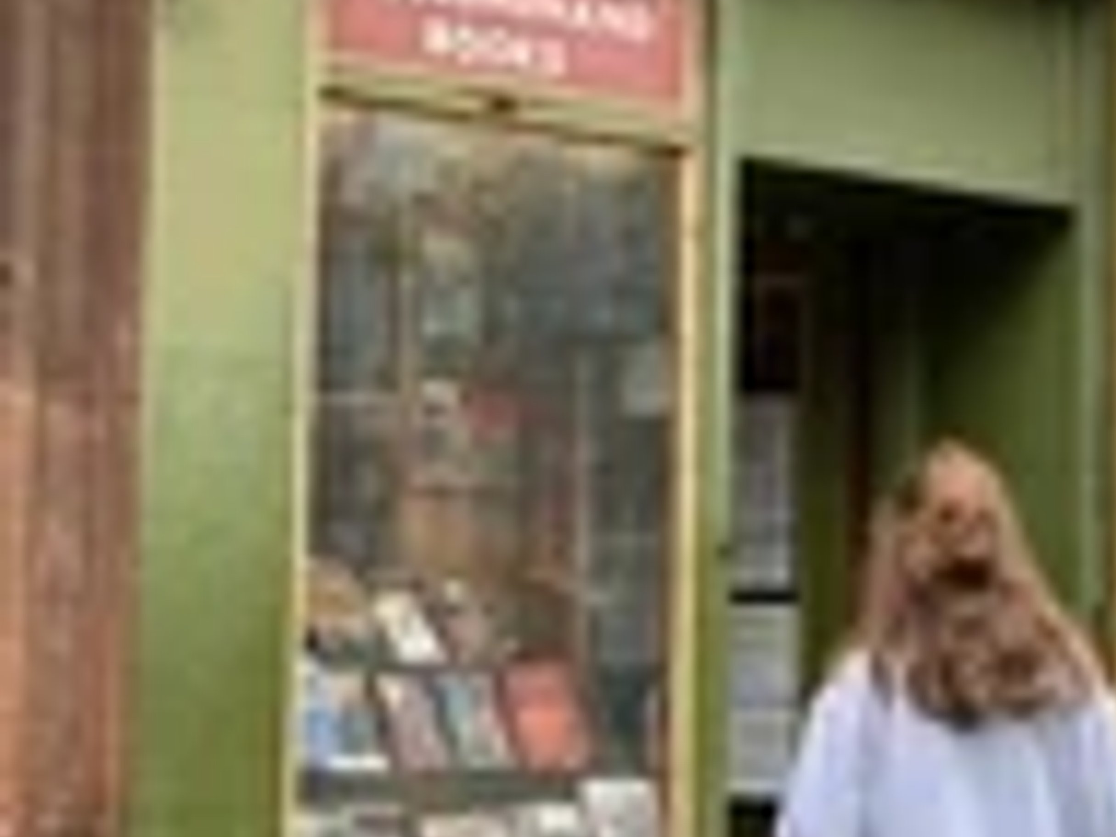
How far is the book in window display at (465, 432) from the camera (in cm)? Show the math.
Endpoints: (464, 379), (464, 488)
Physical size ≈ 22.0 cm
Apparent size = 488 − 379 = 109 px
Focal length ≈ 3380 px
Depth = focal length × physical size ÷ apparent size = 3380 × 22.0 ÷ 109 = 682.2 cm
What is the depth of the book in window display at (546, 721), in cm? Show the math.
Endpoints: (530, 658), (561, 771)
Physical size ≈ 24.2 cm
Apparent size = √((561 − 530)² + (771 − 658)²) = 117 px
Depth = focal length × physical size ÷ apparent size = 3380 × 24.2 ÷ 117 = 699.1 cm
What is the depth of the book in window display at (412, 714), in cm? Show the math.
Endpoints: (395, 670), (427, 770)
Physical size ≈ 20.9 cm
Apparent size = √((427 − 395)² + (770 − 670)²) = 105 px
Depth = focal length × physical size ÷ apparent size = 3380 × 20.9 ÷ 105 = 672.8 cm
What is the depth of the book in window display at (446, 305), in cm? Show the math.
Endpoints: (451, 230), (450, 369)
Physical size ≈ 28.0 cm
Apparent size = √((451 − 450)² + (369 − 230)²) = 139 px
Depth = focal length × physical size ÷ apparent size = 3380 × 28.0 ÷ 139 = 680.9 cm
